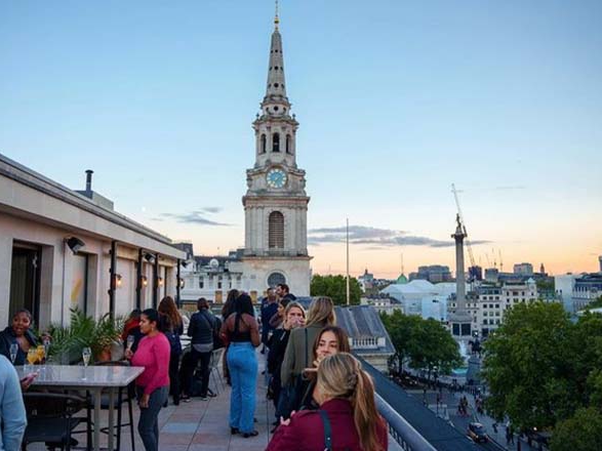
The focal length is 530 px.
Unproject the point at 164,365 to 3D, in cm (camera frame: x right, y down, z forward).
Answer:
(-162, 167, 630)

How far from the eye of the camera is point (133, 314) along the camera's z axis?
8.72 metres

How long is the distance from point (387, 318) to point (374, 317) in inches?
1378

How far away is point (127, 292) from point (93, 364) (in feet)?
29.5

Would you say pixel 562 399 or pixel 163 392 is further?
pixel 562 399

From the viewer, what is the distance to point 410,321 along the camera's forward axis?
70055mm

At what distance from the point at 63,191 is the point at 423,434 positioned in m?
8.30

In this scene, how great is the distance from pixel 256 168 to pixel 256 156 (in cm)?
311

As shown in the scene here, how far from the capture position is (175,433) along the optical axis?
8.06 m

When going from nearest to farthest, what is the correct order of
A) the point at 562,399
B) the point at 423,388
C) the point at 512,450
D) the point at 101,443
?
the point at 101,443 → the point at 562,399 → the point at 512,450 → the point at 423,388

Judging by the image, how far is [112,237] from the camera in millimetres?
13023

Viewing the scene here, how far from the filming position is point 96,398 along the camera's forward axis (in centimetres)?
574

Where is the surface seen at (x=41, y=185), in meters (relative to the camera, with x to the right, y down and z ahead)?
(-4.43, -0.69, 9.05)

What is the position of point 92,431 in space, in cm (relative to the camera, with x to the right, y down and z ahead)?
(-253, 250, 644)

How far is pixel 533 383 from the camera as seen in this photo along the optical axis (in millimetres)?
33304

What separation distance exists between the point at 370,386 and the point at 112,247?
12.2m

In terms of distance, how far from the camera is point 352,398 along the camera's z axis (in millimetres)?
2922

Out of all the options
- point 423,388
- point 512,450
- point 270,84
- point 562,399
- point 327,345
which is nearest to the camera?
point 327,345

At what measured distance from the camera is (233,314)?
7778mm

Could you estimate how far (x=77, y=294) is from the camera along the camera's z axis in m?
12.7

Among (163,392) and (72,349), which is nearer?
(163,392)

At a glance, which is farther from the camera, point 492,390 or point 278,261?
point 278,261

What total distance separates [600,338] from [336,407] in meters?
33.5
